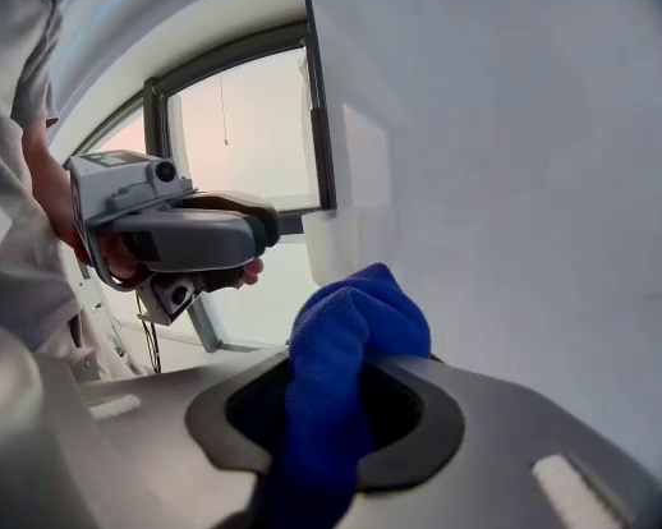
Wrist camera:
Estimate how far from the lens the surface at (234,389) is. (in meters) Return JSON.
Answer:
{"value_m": 0.063}
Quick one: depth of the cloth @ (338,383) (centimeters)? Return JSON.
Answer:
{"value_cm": 7.5}
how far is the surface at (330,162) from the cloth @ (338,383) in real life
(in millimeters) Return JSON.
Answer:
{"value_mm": 307}
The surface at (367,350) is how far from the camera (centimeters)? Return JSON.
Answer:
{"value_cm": 8.4}
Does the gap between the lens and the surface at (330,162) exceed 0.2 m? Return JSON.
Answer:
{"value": true}
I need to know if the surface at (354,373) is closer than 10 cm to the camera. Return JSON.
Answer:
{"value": true}
